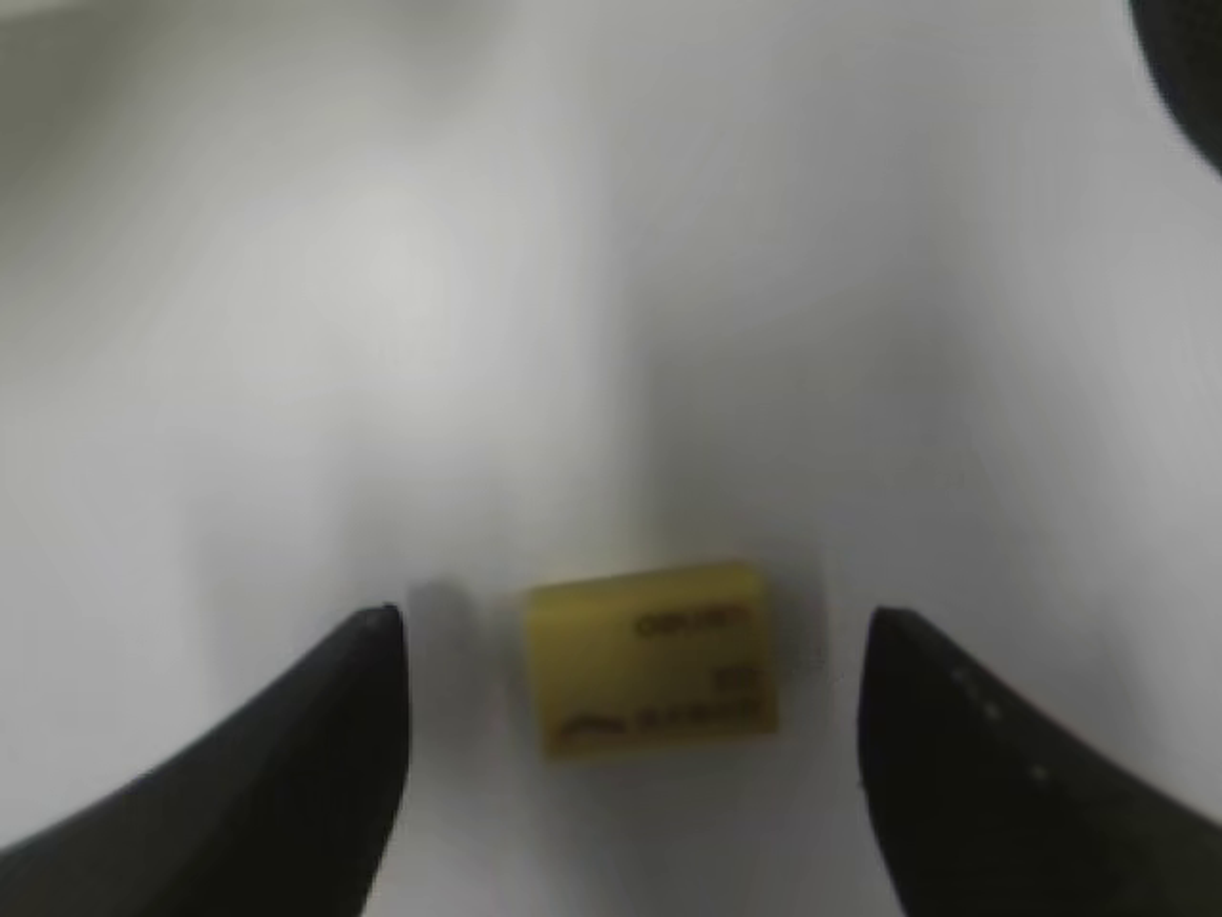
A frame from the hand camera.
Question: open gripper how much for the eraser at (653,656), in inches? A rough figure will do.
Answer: 1 inch

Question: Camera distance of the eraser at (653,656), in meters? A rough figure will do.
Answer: 0.12 meters

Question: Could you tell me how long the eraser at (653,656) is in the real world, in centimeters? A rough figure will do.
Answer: 3 centimeters

